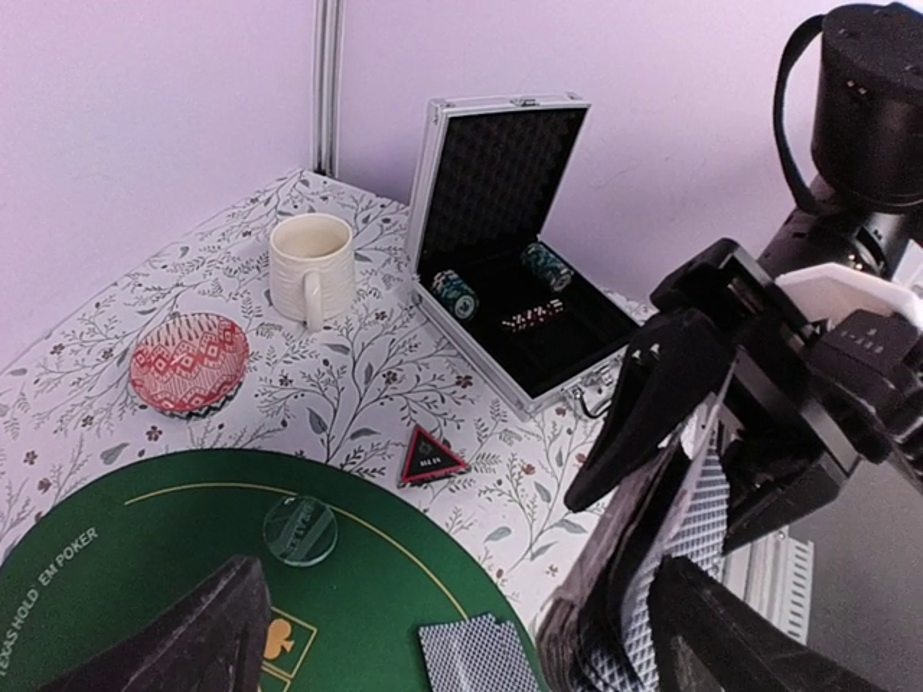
1. Suppose the image is mirrored so that its top and bottom trade places. Is the cream mug then on the left or right side?
A. left
B. right
A
2. Is the pixel column number of the cream mug higher than that of the image's centre column?
A. no
B. yes
A
